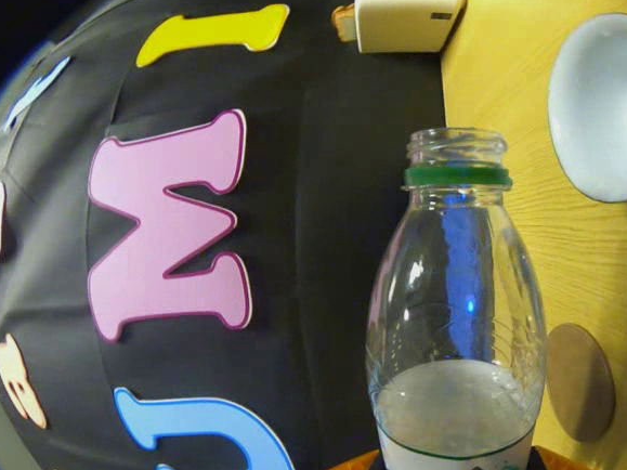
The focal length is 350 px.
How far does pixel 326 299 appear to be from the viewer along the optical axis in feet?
1.563

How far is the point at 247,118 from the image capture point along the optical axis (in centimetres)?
51.0

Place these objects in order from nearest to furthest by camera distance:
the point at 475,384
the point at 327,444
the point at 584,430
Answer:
the point at 475,384 → the point at 584,430 → the point at 327,444

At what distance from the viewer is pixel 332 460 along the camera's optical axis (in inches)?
17.54

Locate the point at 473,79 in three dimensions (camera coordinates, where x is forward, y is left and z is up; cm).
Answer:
(38.1, -18.0, 24.1)

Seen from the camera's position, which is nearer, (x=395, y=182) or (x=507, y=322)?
(x=507, y=322)

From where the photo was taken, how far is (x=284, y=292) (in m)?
0.475

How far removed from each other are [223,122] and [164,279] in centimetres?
26.5

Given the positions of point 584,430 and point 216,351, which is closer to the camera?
point 584,430

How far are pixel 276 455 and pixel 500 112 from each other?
59.6 cm

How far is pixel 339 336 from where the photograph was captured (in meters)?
0.471

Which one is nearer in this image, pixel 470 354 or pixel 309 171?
pixel 470 354

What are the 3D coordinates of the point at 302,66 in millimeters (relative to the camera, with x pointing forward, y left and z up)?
(522, 48, 314)

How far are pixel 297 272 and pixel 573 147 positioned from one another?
41.5cm

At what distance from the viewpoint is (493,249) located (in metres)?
0.082

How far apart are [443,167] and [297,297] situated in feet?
1.338

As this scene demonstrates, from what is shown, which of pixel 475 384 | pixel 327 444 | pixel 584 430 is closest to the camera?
pixel 475 384

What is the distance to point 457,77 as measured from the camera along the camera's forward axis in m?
0.449

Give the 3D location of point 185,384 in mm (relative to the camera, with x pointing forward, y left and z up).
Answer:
(459, 214, -230)

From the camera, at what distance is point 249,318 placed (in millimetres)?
468

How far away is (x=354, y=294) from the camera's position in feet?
1.573

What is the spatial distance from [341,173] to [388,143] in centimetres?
9.1

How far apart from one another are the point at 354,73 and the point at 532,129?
14.92 inches
